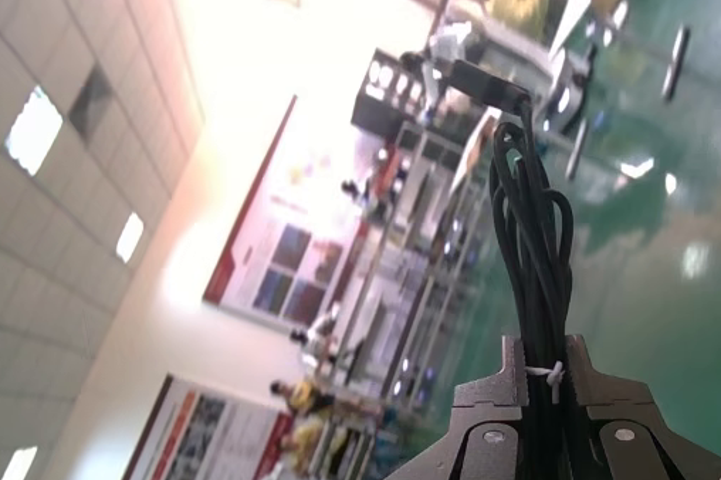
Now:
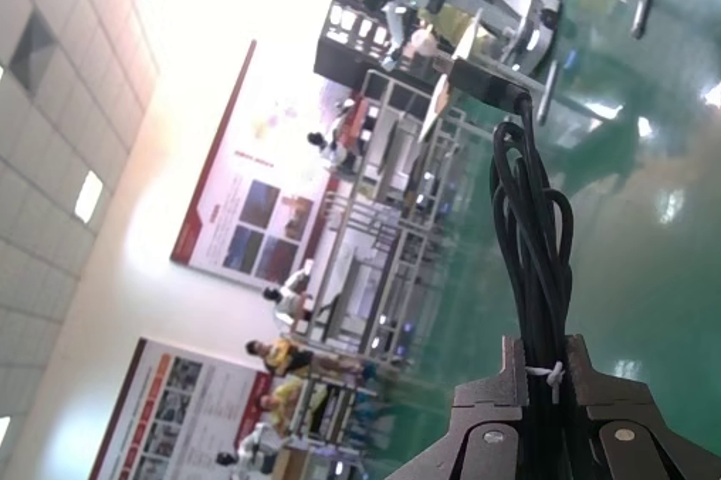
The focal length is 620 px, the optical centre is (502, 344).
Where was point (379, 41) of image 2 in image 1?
[415, 97]
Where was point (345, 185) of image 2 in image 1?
[375, 232]
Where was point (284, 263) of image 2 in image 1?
[312, 306]
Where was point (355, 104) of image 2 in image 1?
[389, 155]
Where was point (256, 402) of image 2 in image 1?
[276, 443]
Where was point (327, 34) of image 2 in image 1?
[365, 90]
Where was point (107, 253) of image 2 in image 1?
[142, 291]
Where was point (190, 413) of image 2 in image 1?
[211, 451]
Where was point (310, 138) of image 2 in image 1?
[343, 186]
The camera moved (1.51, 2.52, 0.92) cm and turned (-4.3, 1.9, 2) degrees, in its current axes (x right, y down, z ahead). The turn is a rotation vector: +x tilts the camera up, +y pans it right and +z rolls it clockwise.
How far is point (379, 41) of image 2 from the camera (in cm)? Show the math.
Match in image 1: (415, 97)
Lens distortion: small
Without the rotation = (415, 97) rotated by (4.3, -1.9, -2) degrees = (381, 43)
Disparity in x = 381 - 379 = 2 px, too small to triangulate
Depth by eye ≈ 511.6 cm
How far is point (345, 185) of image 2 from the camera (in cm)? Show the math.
Match in image 1: (375, 232)
Lens distortion: small
Without the rotation = (375, 232) rotated by (4.3, -1.9, -2) degrees = (346, 187)
Disparity in y = 187 - 185 = 2 px, too small to triangulate
Depth by eye ≈ 536.1 cm
